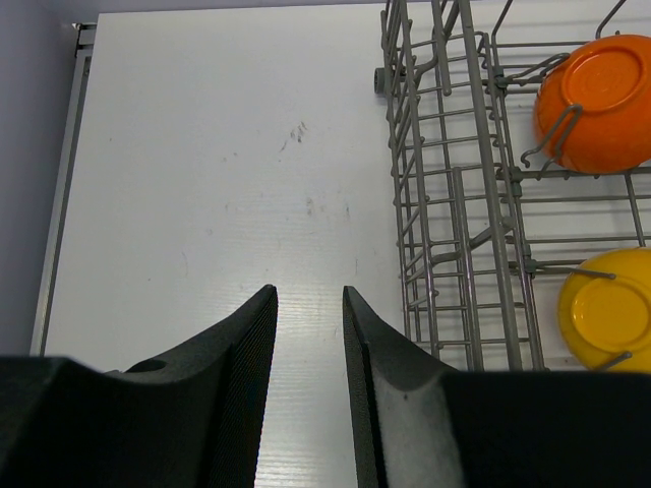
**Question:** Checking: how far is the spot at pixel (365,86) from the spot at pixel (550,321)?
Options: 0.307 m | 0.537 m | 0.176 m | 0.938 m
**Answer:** 0.307 m

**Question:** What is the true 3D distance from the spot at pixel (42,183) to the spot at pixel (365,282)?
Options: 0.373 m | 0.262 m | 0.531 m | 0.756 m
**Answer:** 0.373 m

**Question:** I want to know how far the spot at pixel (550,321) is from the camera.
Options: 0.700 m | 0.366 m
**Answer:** 0.366 m

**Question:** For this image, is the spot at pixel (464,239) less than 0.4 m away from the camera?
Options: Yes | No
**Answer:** Yes

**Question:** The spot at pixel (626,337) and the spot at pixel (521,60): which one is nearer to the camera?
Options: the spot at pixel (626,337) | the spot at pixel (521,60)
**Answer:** the spot at pixel (626,337)

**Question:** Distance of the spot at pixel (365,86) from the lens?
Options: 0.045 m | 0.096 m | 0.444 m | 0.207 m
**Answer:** 0.444 m

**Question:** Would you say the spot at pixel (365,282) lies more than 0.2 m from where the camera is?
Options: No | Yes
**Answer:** Yes

